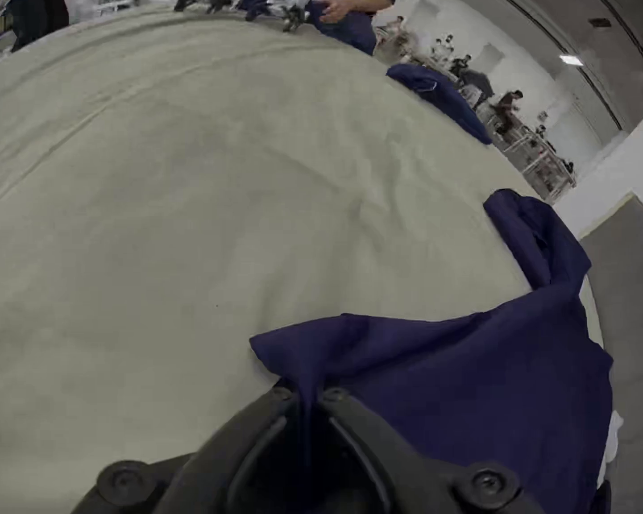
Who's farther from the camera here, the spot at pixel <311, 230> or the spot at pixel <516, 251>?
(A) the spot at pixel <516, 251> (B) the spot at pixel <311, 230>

A

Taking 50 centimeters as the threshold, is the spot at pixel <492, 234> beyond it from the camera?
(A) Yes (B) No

B

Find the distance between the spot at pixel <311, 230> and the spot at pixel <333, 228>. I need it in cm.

1.5 centimeters

